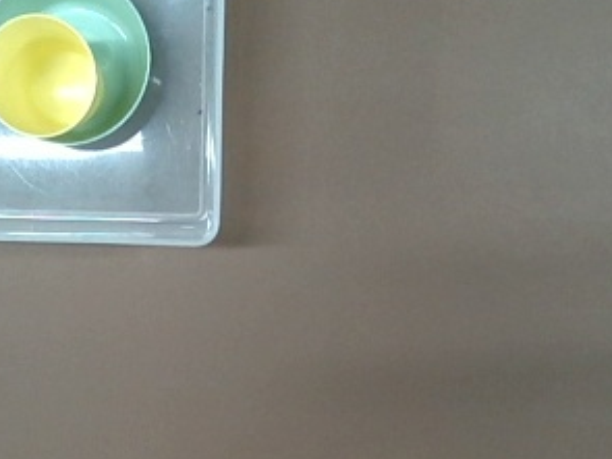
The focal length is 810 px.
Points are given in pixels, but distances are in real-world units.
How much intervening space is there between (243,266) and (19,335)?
18.3 centimetres

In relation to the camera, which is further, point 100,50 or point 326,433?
point 326,433

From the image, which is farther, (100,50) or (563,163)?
(563,163)

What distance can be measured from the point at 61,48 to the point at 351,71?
0.706 feet

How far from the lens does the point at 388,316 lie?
2.066 feet

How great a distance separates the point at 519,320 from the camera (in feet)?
2.095

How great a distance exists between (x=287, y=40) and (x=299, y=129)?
6.6 centimetres

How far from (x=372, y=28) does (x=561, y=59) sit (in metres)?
0.144

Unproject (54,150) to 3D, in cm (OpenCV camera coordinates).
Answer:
(-19.0, -5.9, 60.5)

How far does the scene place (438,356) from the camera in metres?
0.634

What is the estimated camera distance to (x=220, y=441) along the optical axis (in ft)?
2.043

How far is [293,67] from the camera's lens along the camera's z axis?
61.7 centimetres

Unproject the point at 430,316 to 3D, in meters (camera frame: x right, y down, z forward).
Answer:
(0.096, 0.069, 0.633)

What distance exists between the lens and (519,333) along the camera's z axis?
0.639m

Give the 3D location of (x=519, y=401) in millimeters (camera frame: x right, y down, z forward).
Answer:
(169, 138, 641)

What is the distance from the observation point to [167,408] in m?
0.618

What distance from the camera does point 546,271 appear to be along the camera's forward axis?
0.639 metres

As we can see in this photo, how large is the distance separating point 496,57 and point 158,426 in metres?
0.383

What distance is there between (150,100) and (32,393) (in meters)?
0.245

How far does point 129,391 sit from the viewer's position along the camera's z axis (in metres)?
0.615

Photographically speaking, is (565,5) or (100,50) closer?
(100,50)
